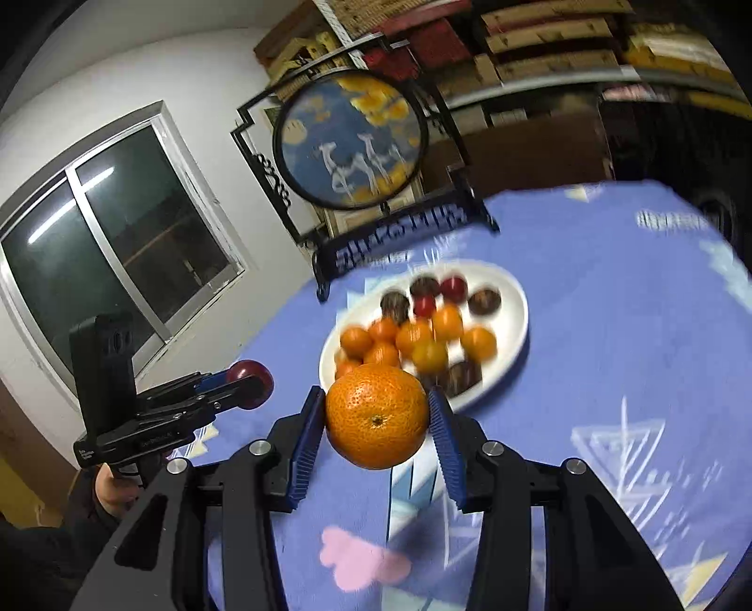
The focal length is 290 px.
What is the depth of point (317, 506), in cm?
23.2
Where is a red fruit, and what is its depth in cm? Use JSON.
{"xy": [424, 306], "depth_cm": 36.6}
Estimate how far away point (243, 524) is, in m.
0.045
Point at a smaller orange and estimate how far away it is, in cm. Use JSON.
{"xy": [382, 353], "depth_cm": 31.0}
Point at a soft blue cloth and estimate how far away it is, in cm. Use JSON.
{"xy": [601, 291], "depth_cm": 27.2}
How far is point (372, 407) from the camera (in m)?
0.105
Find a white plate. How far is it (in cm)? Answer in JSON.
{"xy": [507, 323], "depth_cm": 29.6}
